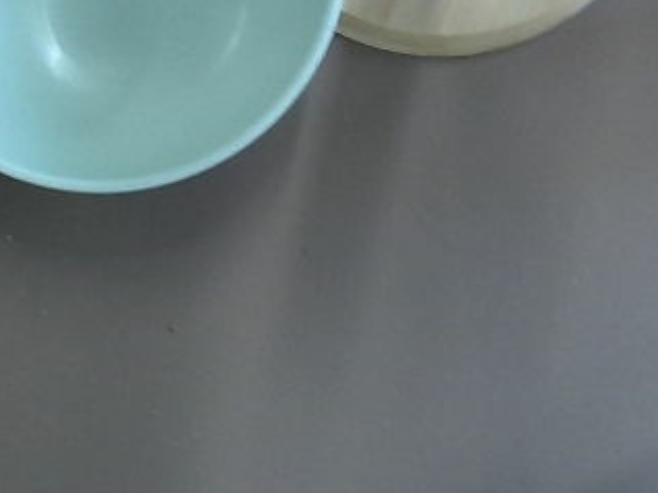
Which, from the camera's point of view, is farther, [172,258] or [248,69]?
[172,258]

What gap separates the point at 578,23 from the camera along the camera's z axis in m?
0.33

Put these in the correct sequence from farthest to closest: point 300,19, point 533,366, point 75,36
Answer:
point 533,366
point 75,36
point 300,19

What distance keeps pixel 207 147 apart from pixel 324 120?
6.9 centimetres

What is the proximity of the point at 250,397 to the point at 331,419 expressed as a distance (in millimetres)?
28

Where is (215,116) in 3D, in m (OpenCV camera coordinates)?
(-0.033, -0.038, 0.275)

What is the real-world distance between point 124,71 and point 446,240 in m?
0.12

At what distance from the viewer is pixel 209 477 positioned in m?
0.32

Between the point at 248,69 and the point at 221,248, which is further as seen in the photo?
the point at 221,248

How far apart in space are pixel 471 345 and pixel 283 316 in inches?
2.47

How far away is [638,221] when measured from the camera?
0.33 meters

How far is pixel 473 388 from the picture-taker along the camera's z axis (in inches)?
12.77

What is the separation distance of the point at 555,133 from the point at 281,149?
0.299 feet

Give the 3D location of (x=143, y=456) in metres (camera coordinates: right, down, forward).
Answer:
(-0.062, 0.070, 0.316)

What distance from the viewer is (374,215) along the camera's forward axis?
1.052ft

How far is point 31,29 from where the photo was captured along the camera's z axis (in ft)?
0.98

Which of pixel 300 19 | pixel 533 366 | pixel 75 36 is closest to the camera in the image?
pixel 300 19

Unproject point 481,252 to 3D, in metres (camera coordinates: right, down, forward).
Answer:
(0.050, 0.002, 0.324)

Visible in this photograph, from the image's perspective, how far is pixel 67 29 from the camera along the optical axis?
30.2cm

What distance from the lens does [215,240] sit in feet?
1.04

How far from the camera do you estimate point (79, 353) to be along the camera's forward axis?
1.029 feet

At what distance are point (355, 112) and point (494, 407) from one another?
108mm
